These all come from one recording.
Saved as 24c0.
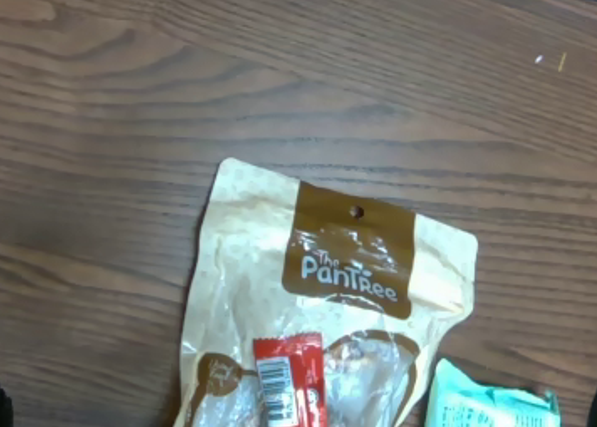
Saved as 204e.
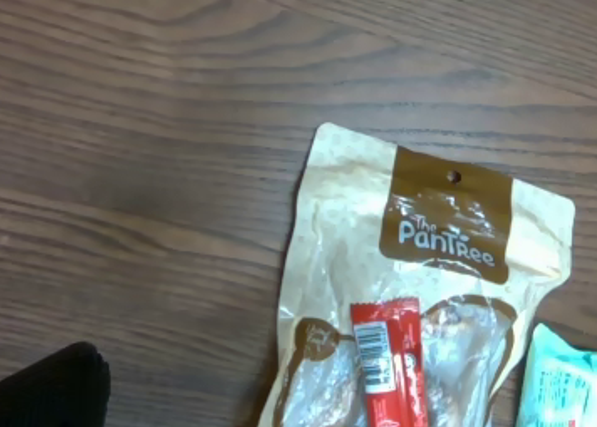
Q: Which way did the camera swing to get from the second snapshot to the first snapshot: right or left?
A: right
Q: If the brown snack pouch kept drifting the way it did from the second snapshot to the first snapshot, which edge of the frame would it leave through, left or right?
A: left
